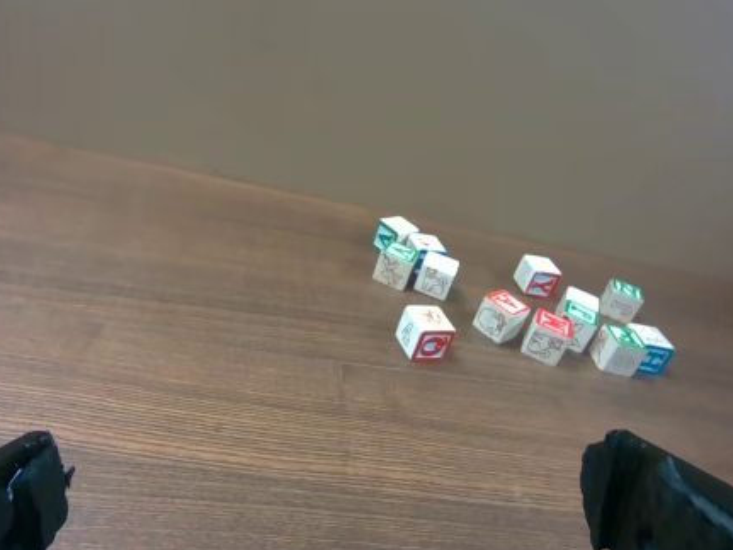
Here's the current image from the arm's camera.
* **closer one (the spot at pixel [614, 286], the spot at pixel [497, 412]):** The spot at pixel [497, 412]
